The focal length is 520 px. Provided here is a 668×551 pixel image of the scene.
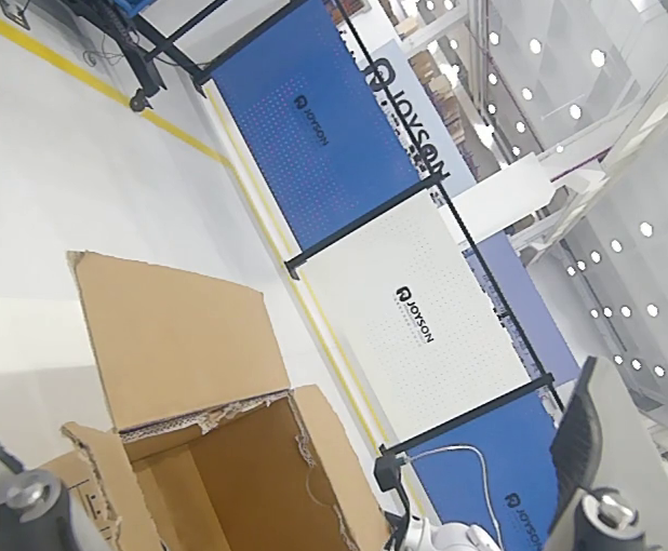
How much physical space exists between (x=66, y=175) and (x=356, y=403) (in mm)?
2118

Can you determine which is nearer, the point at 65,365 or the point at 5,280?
the point at 65,365

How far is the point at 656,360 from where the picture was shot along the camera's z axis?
277.24 inches

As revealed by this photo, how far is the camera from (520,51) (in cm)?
680.1

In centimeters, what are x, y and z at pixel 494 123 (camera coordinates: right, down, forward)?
(209.5, -196.8, 700.6)

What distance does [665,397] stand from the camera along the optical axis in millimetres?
7078

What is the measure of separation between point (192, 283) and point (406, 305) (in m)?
2.792

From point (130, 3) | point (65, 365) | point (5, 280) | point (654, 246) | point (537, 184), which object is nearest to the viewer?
point (65, 365)

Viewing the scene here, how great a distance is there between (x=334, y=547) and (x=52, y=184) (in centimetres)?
159.7

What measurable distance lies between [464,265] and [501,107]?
465.0 centimetres

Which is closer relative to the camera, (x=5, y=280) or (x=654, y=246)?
(x=5, y=280)

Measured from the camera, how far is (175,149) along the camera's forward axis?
282.1cm

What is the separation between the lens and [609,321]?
7146 mm

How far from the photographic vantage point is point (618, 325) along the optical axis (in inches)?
280.42

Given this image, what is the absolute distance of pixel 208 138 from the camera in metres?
3.352

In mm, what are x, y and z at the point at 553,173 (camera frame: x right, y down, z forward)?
(2425, -1120, 5841)

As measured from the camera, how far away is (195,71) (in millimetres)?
3668

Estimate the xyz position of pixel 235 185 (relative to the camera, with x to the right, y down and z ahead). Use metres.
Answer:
(-0.632, -0.570, 3.405)

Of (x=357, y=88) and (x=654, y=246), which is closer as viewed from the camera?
(x=357, y=88)

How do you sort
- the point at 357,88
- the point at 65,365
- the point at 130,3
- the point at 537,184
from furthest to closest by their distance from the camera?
1. the point at 537,184
2. the point at 357,88
3. the point at 130,3
4. the point at 65,365

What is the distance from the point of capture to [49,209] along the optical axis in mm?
1634

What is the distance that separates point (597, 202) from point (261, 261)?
5864mm

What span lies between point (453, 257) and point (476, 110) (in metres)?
4.508
